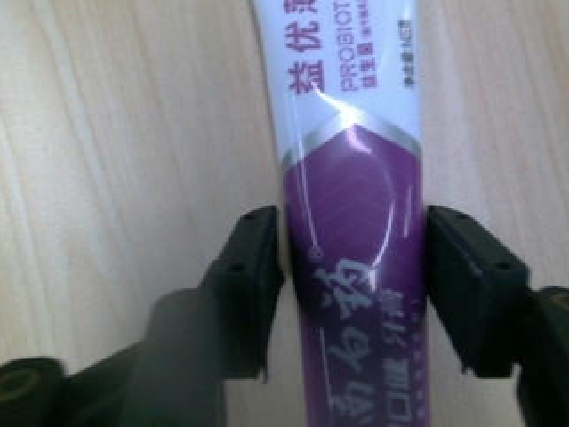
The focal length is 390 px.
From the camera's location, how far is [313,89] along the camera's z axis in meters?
0.08

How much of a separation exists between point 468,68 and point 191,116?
0.268ft

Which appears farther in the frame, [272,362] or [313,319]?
[272,362]

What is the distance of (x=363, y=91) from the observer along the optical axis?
7.5 cm

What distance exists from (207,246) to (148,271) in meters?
0.02

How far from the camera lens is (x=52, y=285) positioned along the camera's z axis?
0.393 ft

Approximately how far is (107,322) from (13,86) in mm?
74

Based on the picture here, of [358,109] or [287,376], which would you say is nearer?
[358,109]

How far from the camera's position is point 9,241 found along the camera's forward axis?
12.0cm

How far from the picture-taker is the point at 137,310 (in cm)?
11.7

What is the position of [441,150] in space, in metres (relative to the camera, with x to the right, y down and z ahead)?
(0.046, -0.018, 0.109)

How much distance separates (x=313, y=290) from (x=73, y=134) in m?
0.09

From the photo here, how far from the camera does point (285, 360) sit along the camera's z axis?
4.68 inches

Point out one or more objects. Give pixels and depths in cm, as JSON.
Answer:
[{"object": "tube", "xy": [351, 161], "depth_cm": 7.6}]

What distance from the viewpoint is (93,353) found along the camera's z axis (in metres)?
0.12

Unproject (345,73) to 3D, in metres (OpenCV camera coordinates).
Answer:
(0.012, -0.028, 0.075)

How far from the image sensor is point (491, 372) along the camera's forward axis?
2.62 inches

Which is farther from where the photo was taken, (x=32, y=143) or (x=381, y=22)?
(x=32, y=143)
